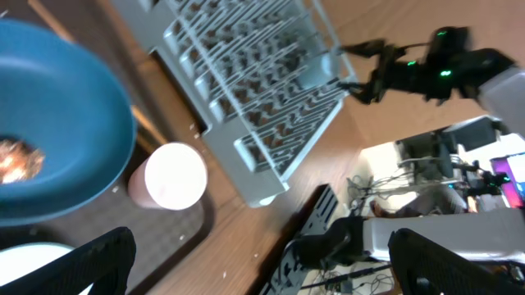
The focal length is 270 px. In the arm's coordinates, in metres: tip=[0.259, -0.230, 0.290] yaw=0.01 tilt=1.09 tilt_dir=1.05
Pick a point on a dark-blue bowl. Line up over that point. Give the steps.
Dark-blue bowl: pixel (66, 111)
Going straight down, the gripper lands at: (73, 254)
Error right in the picture ≈ -0.048 m
Error up in the picture ≈ 0.157 m
Picture right, in the arm's axes = (cos(yaw), sin(yaw)) = (cos(0.01), sin(0.01)) = (1.000, 0.010)
Picture up, in the arm's axes = (-sin(yaw), cos(yaw)) = (-0.010, 1.000)
Move = error right · picture right + error up · picture up = -0.048 · (1.000, 0.010) + 0.157 · (-0.010, 1.000) = (-0.050, 0.157) m
New position = tip + move = (0.259, -0.230) + (-0.050, 0.157) = (0.209, -0.073) m
Length of the move = √((-0.050)² + 0.157²) = 0.165 m
Lined up already (within 0.02 m)? 0.165 ≥ 0.02, so no
